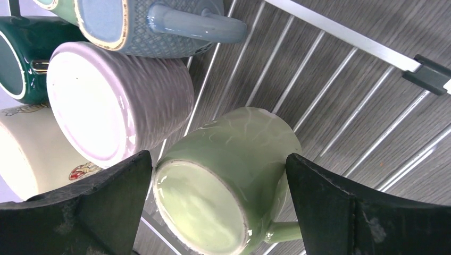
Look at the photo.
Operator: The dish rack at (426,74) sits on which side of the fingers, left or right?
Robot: Right
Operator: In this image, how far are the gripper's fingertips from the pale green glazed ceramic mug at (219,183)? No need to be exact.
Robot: 3 cm
